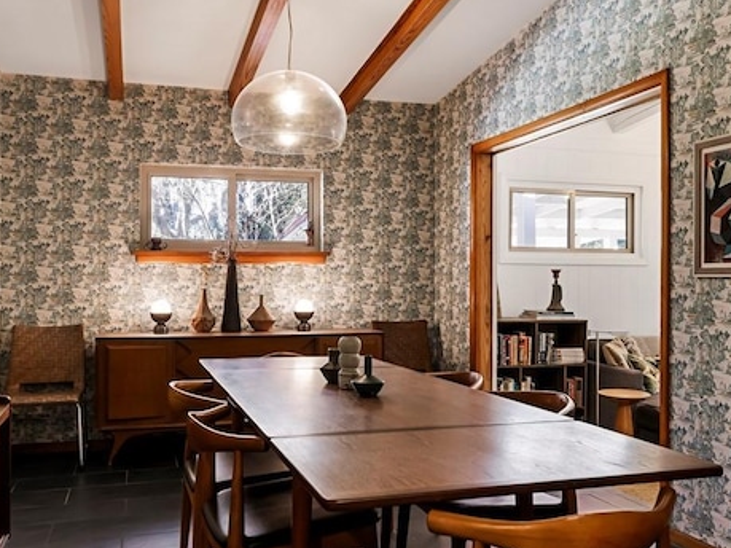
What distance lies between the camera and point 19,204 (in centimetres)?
481

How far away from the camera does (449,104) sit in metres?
5.54

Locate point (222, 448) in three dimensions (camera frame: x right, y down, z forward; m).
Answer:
(-0.40, 0.49, 1.88)

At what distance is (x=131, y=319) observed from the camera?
16.5ft

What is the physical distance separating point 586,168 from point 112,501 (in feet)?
15.7

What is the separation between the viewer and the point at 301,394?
94.8 inches

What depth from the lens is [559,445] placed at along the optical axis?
171cm

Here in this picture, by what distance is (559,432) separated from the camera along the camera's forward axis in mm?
1855

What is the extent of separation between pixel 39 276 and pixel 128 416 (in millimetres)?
1261

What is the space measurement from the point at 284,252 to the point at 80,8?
2.25 metres

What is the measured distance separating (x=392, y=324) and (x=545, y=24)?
2519 mm

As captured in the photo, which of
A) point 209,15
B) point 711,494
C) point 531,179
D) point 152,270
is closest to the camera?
point 711,494

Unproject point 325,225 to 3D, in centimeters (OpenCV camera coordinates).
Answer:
(-33, -40, 553)

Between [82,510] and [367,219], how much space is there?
3.10m

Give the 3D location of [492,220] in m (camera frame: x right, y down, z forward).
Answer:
(0.96, -0.40, 5.10)

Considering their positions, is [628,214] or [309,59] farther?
[628,214]

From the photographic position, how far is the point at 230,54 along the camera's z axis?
468 cm

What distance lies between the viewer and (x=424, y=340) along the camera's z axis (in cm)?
556

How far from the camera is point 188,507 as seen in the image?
2728 millimetres

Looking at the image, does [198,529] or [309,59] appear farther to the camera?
[309,59]

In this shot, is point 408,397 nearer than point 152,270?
Yes

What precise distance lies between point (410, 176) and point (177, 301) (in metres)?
2.19

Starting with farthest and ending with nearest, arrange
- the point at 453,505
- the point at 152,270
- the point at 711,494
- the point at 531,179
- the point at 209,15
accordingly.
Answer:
the point at 531,179 > the point at 152,270 > the point at 209,15 > the point at 711,494 > the point at 453,505
